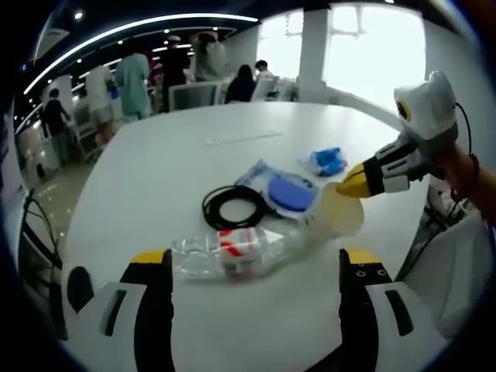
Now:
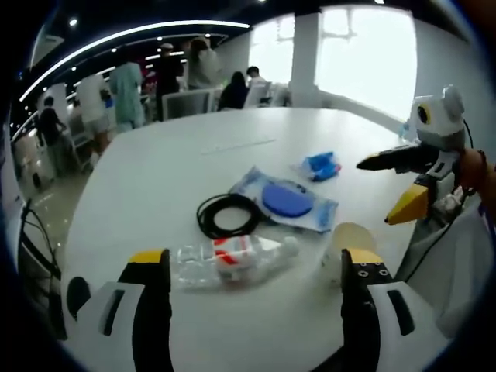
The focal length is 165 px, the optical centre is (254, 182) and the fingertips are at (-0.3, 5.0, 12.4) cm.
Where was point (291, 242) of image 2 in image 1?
[296, 236]
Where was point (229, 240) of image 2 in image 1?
[234, 232]
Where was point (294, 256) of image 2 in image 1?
[298, 250]
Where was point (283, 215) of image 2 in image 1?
[288, 208]
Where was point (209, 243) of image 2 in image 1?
[214, 234]
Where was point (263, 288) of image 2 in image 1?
[267, 281]
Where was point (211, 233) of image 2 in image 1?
[216, 224]
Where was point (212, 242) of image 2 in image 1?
[217, 234]
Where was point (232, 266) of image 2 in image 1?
[236, 258]
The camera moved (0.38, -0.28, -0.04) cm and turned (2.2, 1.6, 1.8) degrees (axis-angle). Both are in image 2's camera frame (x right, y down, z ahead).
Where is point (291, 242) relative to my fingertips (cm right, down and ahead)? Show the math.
Same point in image 1: (296, 236)
Lens distortion: small
Without the rotation = (296, 236) rotated by (-2.2, -1.6, -1.8) degrees = (293, 241)
Shift in x = 293 − 291 = 2 px, too small to triangulate
Depth by eye ≈ 21.3 cm
Right of the camera ≈ 5.2 cm
Down from the camera ≈ 8.4 cm
From the fingertips = (right, down, depth) − fingertips = (5.2, 8.4, 21.3) − (-0.3, 5.0, 12.4) = (5.5, 3.4, 8.9) cm
Would closing now pinch that exact spot? no
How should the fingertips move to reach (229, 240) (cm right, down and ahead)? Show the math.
Same point in image 1: (234, 232)
Lens distortion: small
Without the rotation = (234, 232) rotated by (-2.2, -1.6, -1.8) degrees = (231, 240)
Shift in x = 231 − 229 = 2 px, too small to triangulate
Depth by eye ≈ 19.6 cm
Right of the camera ≈ -3.2 cm
Down from the camera ≈ 7.3 cm
From the fingertips = (right, down, depth) − fingertips = (-3.2, 7.3, 19.6) − (-0.3, 5.0, 12.4) = (-2.9, 2.3, 7.2) cm
Would closing now pinch that exact spot? no
